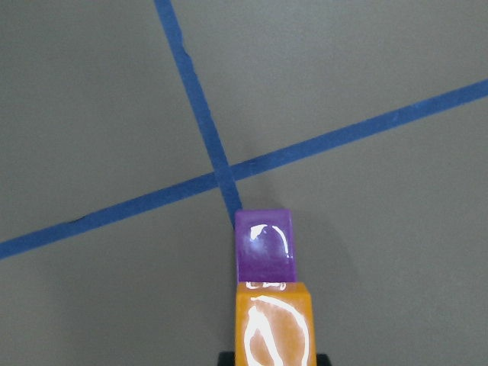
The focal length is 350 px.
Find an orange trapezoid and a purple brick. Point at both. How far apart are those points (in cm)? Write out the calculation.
Orange trapezoid: pixel (274, 324), depth ~ 14.3 cm
Purple brick: pixel (264, 245), depth ~ 18.9 cm
Gap in the image plane ~ 2.3 cm
Depth gap = 18.9 - 14.3 = 4.6 cm
Total distance = sqrt(gap in the image plane**2 + depth gap**2) = sqrt(2.3**2 + 4.6**2) = 5.1 cm
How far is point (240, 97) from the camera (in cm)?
21.9
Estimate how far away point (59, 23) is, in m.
0.223
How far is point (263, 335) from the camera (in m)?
0.142
